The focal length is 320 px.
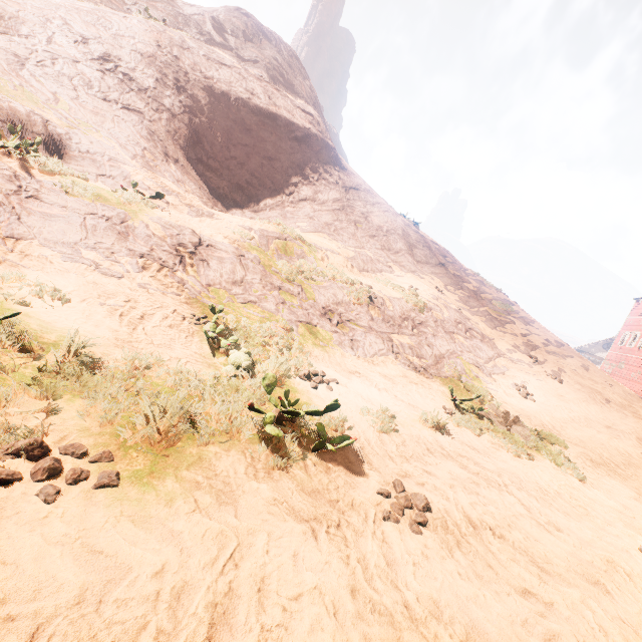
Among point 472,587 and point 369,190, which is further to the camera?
point 369,190

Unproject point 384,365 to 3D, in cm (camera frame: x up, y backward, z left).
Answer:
(-111, -802, -159)

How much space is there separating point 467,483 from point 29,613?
4.44 metres

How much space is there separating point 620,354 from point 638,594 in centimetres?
3970

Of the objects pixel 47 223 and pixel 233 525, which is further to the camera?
pixel 47 223

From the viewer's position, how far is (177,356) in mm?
4469

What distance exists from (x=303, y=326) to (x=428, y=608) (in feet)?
18.6

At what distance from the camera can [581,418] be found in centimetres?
973

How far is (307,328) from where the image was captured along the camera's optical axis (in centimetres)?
753

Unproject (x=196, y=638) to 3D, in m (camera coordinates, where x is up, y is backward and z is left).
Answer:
(-1.57, -1.59, 0.62)

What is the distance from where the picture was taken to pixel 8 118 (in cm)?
728

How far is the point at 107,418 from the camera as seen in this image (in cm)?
287

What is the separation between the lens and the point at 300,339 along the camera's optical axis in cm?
707

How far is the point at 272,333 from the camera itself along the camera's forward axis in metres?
6.36

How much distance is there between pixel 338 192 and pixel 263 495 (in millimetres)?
16364

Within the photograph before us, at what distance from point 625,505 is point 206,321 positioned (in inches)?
321

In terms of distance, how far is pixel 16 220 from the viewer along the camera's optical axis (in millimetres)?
5082

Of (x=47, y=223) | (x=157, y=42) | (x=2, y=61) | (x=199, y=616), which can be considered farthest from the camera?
(x=157, y=42)

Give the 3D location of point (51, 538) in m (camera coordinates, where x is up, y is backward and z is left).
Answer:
(-1.21, -1.78, 1.50)

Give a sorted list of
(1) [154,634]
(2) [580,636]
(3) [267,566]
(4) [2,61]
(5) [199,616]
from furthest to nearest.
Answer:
(4) [2,61] > (2) [580,636] > (3) [267,566] > (5) [199,616] > (1) [154,634]

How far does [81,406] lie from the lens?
9.24ft

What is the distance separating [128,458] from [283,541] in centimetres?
135

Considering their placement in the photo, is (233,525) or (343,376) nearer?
(233,525)
